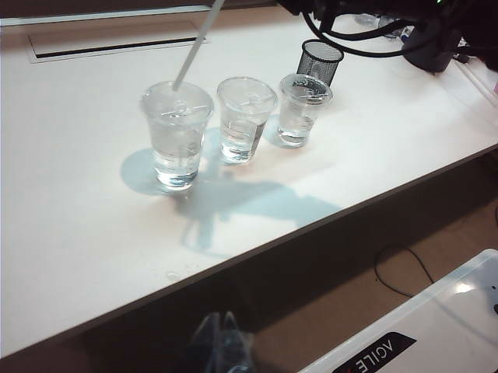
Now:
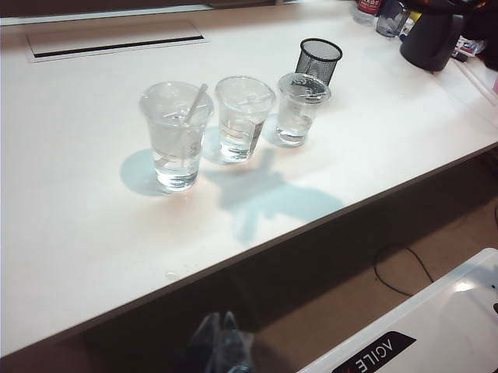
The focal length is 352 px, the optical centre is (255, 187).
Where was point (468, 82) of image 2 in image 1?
[469, 83]
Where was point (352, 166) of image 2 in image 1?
[353, 167]
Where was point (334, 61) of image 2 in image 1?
[336, 61]
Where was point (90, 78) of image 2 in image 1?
[92, 78]
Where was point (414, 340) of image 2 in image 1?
[414, 341]
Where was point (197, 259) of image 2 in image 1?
[198, 259]
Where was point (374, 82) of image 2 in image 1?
[375, 83]
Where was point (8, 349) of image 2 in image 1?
[9, 349]
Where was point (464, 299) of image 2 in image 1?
[464, 300]
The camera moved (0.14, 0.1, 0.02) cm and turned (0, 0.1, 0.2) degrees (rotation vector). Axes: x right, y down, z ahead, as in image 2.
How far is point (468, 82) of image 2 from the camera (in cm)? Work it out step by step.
In image 1: (469, 83)
Lens distortion: small
Corrected for the turn = (469, 83) rotated by (0, -0.1, -0.2) degrees = (468, 82)
Shift in x = 468 - 468 = 0 px, too small to triangulate
Depth by eye ≈ 100.9 cm
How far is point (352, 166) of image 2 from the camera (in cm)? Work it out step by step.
In image 1: (353, 167)
Lens distortion: small
Corrected for the turn = (353, 167) rotated by (0, -0.1, -0.2) degrees = (352, 167)
Shift in y = 167 - 166 = 1 px, too small to triangulate
Depth by eye ≈ 68.2 cm
